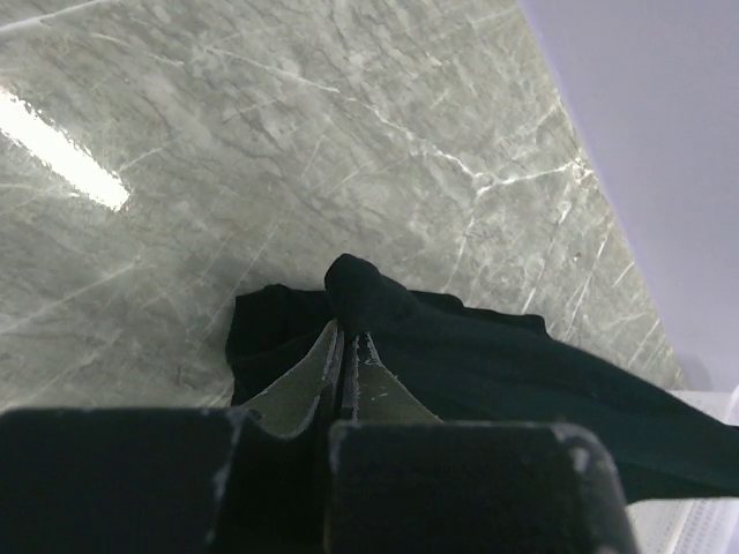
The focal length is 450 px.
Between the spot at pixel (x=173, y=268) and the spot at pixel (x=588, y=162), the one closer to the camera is the spot at pixel (x=173, y=268).
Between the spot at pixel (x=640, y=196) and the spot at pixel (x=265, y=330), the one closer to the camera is the spot at pixel (x=265, y=330).
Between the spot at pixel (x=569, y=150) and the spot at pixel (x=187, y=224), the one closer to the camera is the spot at pixel (x=187, y=224).
